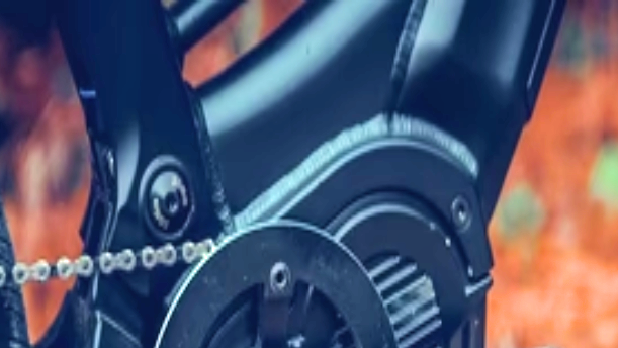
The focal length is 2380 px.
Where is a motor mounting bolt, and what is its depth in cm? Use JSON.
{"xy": [169, 201], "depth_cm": 105.1}
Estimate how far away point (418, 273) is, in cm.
114.8
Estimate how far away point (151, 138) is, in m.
1.045
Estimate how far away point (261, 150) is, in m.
1.089
